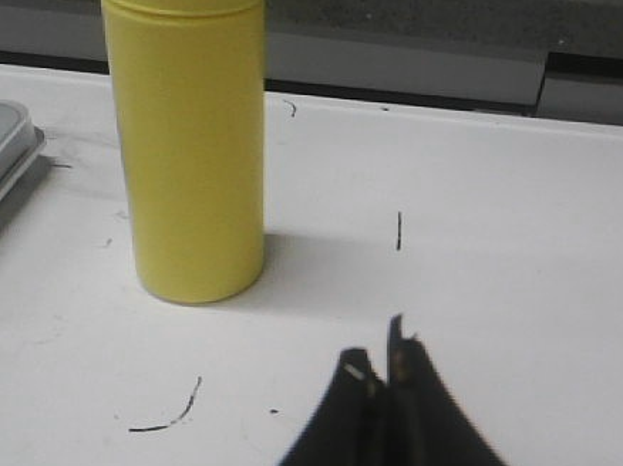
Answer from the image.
**Question:** Say how far the tool tip is from the seasoning bottle near [191, 111].
a. 189 millimetres b. 120 millimetres c. 298 millimetres
**Answer:** a

